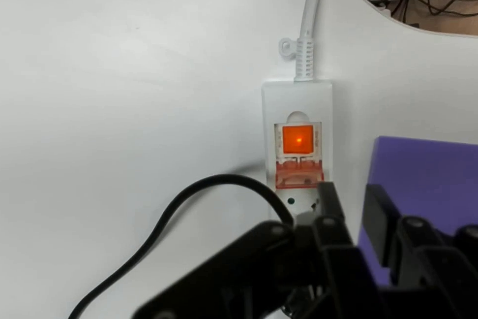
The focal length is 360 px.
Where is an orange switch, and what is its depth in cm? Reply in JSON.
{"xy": [296, 134], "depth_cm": 25.5}
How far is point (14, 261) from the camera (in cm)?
32.5
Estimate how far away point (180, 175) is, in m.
0.301
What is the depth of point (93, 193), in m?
0.305
